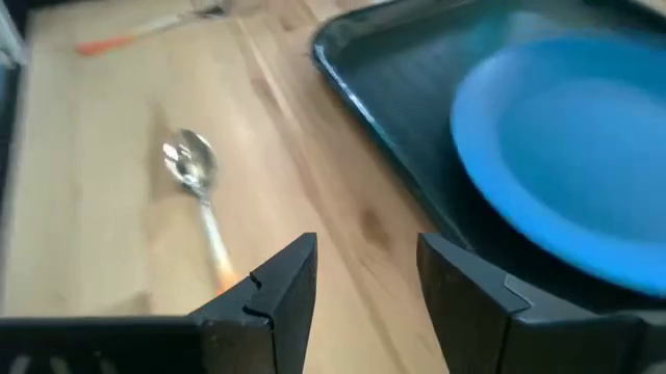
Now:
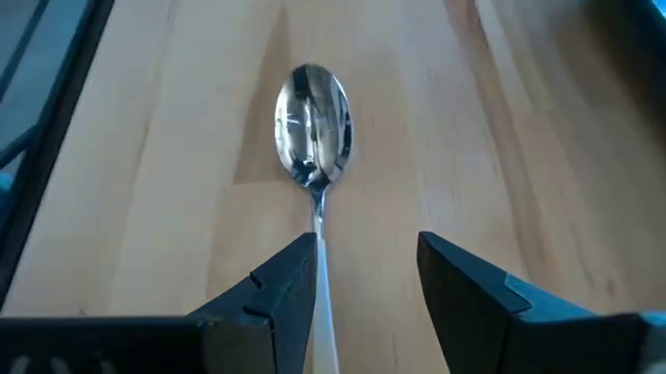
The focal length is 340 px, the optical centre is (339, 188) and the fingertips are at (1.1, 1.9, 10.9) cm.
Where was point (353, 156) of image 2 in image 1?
[219, 171]
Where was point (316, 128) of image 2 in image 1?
[194, 158]
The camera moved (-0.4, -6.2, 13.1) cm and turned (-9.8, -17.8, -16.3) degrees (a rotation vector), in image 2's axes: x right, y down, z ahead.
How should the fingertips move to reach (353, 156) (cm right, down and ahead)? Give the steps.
Same point in image 1: (219, 171)
Lens distortion: small
Corrected for the turn = (219, 171) rotated by (9.8, 17.8, 16.3) degrees = (344, 97)
Shift in y = 97 - 156 = -59 px
Pixels from centre = 97 - 188 = -91 px
Depth = (focal length · move down - pixels from centre · move ahead) / shift = (340 · (-6.2) - (-91) · 13.1) / (-59) = (-2108 - (-1192.1)) / (-59) = -915.9 / (-59) = 15.5 cm
Right of the camera = (x - centre x) · depth / focal length = (353 - 339) · 15.5 / 340 = 0.6 cm
Down from the camera = (y - centre y) · depth / focal length = (156 - 188) · 15.5 / 340 = -1.5 cm
Offset = (right, down, depth) - fingertips = (0.6, -1.5, 15.5) - (1.1, 1.9, 10.9) = (-0.5, -3.4, 4.6) cm
Is that point where the fingertips would close? no
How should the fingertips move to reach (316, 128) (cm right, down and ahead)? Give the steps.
Same point in image 1: (194, 158)
Lens distortion: small
Corrected for the turn = (194, 158) rotated by (9.8, 17.8, 16.3) degrees = (325, 79)
Shift in y = 79 - 128 = -49 px
Pixels from centre = 79 - 188 = -109 px
Depth = (focal length · move down - pixels from centre · move ahead) / shift = (340 · (-6.2) - (-109) · 13.1) / (-49) = (-2108 - (-1427.9)) / (-49) = -680.1 / (-49) = 13.9 cm
Right of the camera = (x - centre x) · depth / focal length = (316 - 339) · 13.9 / 340 = -0.9 cm
Down from the camera = (y - centre y) · depth / focal length = (128 - 188) · 13.9 / 340 = -2.5 cm
Offset = (right, down, depth) - fingertips = (-0.9, -2.5, 13.9) - (1.1, 1.9, 10.9) = (-2.0, -4.4, 3.0) cm
Is that point where the fingertips would close? no
